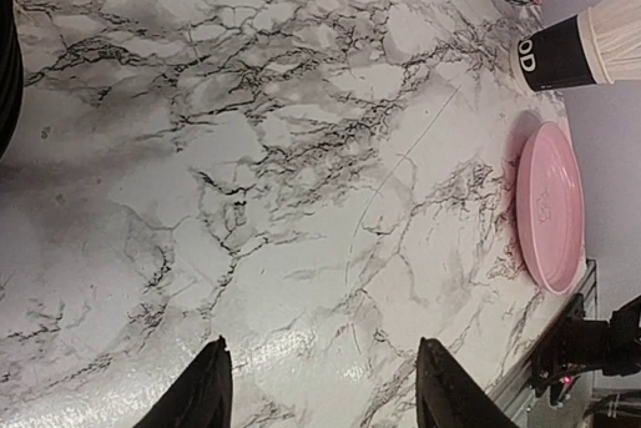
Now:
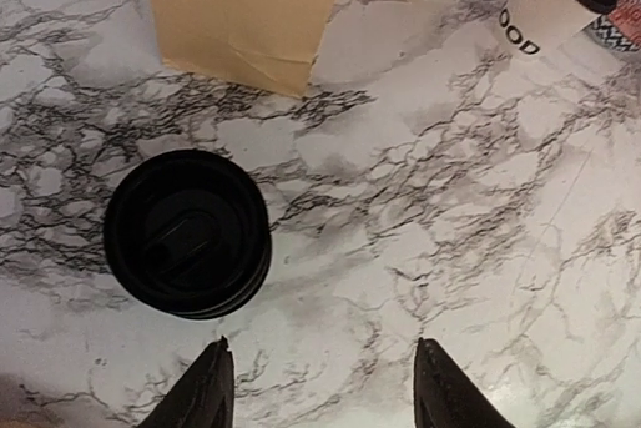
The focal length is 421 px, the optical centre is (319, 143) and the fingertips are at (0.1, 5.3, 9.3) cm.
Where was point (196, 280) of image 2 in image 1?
out of view
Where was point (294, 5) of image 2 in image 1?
out of view
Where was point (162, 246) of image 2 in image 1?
out of view
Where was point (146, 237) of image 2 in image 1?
out of view
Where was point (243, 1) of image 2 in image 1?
out of view
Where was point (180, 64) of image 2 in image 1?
out of view
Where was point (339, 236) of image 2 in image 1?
[130, 110]
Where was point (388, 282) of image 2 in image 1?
[191, 191]
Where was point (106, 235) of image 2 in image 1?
out of view
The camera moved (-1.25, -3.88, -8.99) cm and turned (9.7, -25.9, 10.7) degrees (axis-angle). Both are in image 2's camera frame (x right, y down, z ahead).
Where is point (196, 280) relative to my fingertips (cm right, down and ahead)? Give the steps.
In image 1: out of view, so can't triangulate
Estimated depth ≈ 21.2 cm
Right of the camera ≈ -6.6 cm
Down from the camera ≈ 7.4 cm
Offset = (right, down, depth) - fingertips = (-6.6, 7.4, 21.2) - (0.1, 5.3, 9.3) = (-6.7, 2.1, 11.9) cm
Between the fingers? no
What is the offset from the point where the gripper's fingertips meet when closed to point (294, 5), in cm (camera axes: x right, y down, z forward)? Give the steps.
In image 1: out of view, so can't triangulate
Estimated depth ≈ 22.2 cm
Right of the camera ≈ -1.4 cm
Down from the camera ≈ -7.5 cm
Offset = (right, down, depth) - fingertips = (-1.4, -7.5, 22.2) - (0.1, 5.3, 9.3) = (-1.5, -12.8, 12.9) cm
Between the fingers? no
